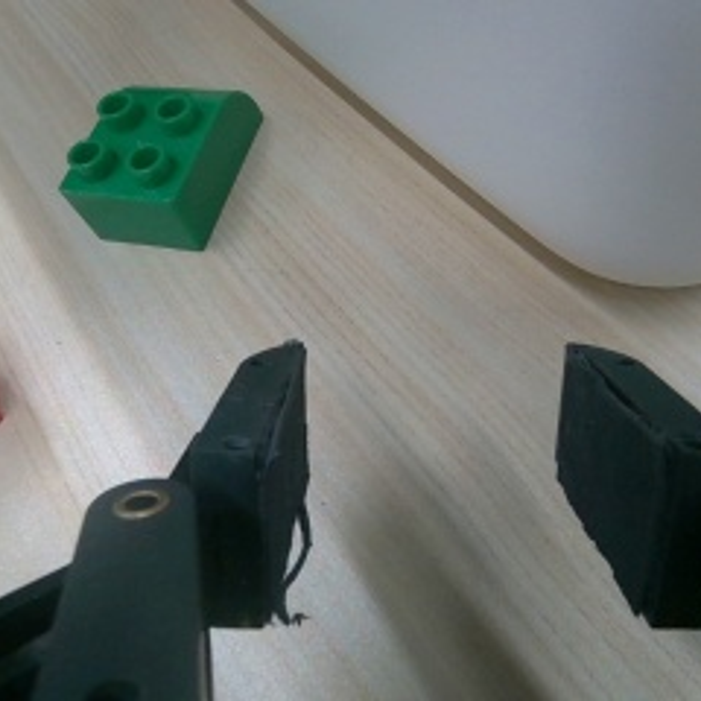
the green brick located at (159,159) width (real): 1.4 inches
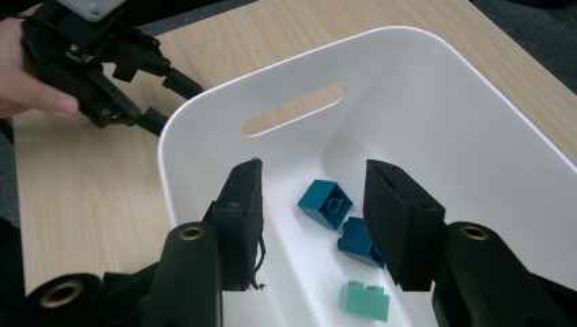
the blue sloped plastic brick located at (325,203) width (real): 1.6 inches
